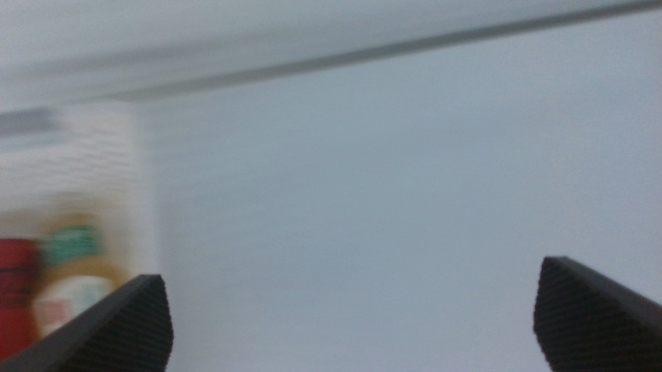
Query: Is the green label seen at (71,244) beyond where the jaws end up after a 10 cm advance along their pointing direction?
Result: yes
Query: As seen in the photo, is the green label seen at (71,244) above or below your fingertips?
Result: above
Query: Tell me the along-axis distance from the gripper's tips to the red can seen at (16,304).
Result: approx. 19.9 cm
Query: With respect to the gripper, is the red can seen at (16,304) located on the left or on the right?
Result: left
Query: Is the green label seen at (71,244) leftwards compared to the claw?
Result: yes
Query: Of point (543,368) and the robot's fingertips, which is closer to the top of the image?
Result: the robot's fingertips
